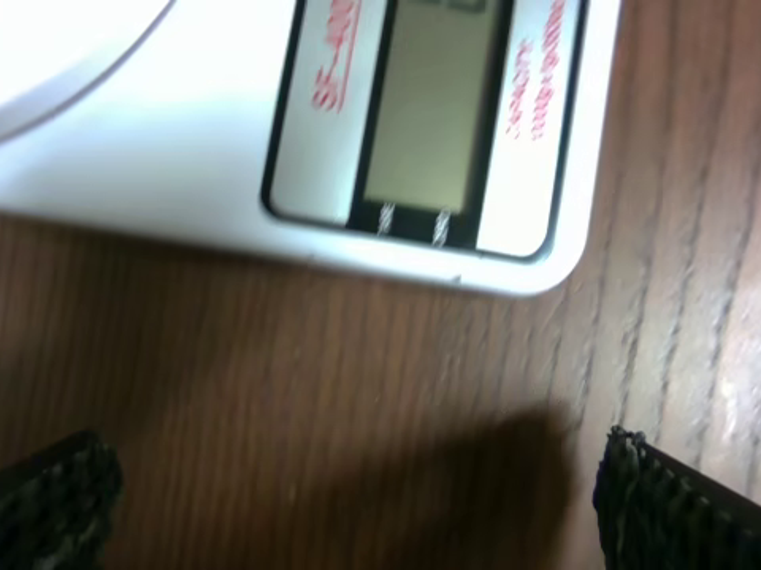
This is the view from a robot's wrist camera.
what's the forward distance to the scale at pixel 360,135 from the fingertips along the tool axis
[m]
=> It's 0.031 metres.
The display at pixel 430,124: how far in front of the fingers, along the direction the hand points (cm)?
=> 3.2 centimetres along the approach axis.
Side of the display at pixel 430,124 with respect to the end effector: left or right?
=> The display at pixel 430,124? right.
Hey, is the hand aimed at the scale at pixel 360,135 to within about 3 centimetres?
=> No.
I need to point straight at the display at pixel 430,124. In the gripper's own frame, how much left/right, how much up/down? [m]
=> Shift 0.014 metres right and 0.057 metres up.
